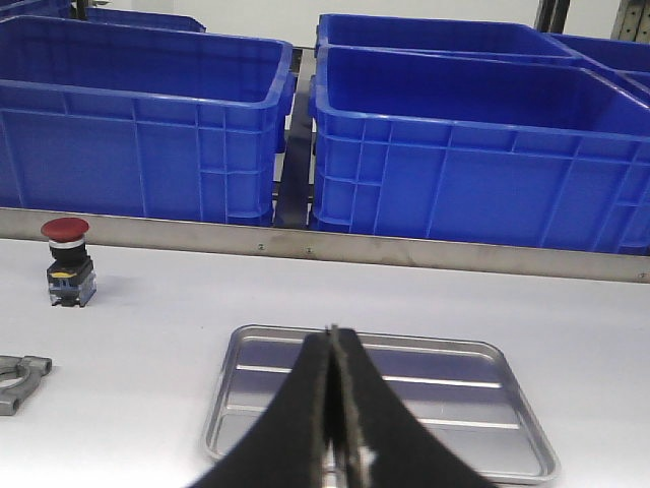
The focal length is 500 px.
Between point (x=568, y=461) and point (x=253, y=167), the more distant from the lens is point (x=253, y=167).
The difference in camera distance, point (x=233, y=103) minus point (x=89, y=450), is 19.0cm.
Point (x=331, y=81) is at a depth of 79.3cm.
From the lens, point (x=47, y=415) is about 34.9cm away.
